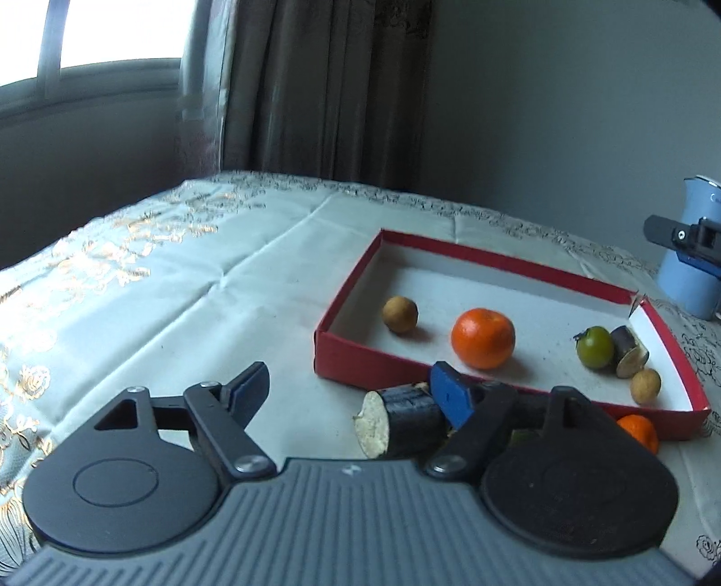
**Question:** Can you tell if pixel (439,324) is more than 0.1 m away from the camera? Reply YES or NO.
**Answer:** YES

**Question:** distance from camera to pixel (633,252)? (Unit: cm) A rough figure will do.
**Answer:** 85 cm

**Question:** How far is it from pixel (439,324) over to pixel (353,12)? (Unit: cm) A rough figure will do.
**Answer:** 93 cm

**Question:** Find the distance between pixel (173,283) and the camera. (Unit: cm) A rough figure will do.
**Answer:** 27 cm

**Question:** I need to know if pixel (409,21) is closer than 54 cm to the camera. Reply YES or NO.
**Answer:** NO

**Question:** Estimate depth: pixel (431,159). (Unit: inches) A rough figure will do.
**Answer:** 49 in

